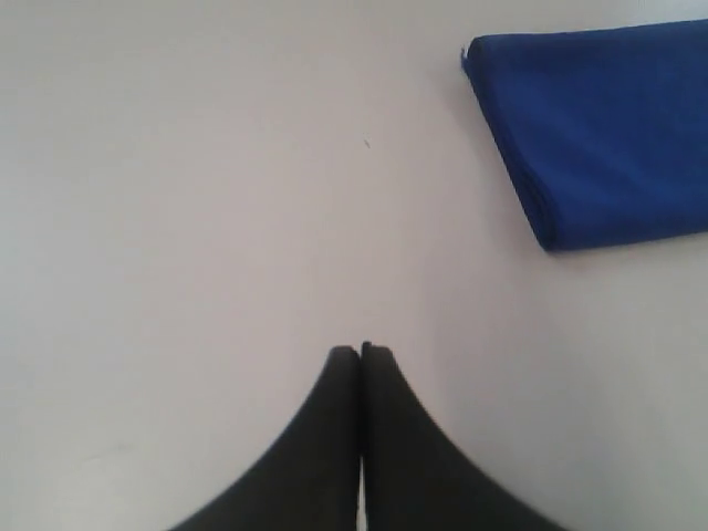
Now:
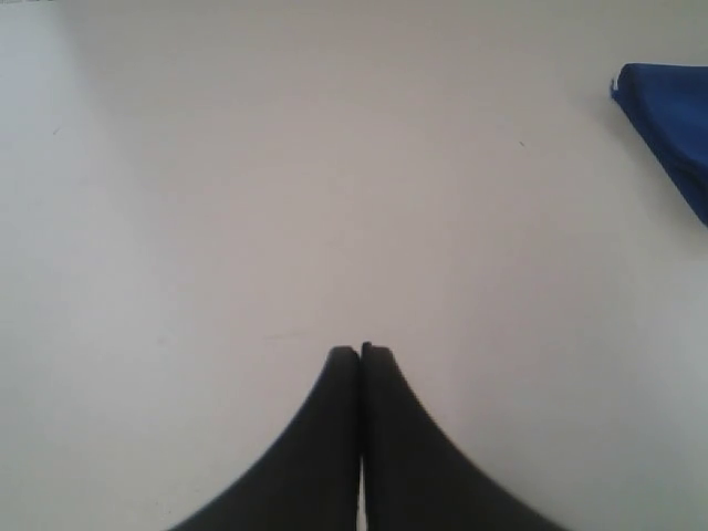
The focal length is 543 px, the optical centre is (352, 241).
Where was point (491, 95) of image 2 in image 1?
[338, 70]
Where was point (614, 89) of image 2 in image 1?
[464, 58]
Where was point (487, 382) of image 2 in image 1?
hidden
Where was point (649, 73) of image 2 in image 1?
[499, 52]
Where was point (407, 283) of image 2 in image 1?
[251, 358]
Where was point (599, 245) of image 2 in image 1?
[442, 283]
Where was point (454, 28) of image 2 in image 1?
out of view
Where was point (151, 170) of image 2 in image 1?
out of view
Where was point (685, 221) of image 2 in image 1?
[522, 243]
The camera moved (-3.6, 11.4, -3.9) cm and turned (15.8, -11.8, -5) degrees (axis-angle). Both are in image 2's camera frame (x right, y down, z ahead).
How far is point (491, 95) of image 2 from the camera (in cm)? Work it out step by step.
Same point in image 1: (338, 70)
Lens distortion: small
Without the rotation = (338, 70) rotated by (-15.8, 11.8, 5) degrees = (458, 228)
Shift in y = 228 - 95 = 133 px
Pixels from centre = 228 - 241 = -13 px
Depth = (focal length * move down - pixels from centre * move ahead) / shift = (543 * 11.4 - (-13) * (-3.9)) / 133 = (6190.2 - 50.7) / 133 = 6139.5 / 133 = 46.2 cm
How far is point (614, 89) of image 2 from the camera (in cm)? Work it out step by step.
Same point in image 1: (464, 58)
Lens distortion: small
Without the rotation = (464, 58) rotated by (-15.8, 11.8, 5) degrees = (589, 223)
Shift in y = 223 - 89 = 134 px
Pixels from centre = 223 - 241 = -18 px
Depth = (focal length * move down - pixels from centre * move ahead) / shift = (543 * 11.4 - (-18) * (-3.9)) / 134 = (6190.2 - 70.2) / 134 = 6120 / 134 = 45.7 cm
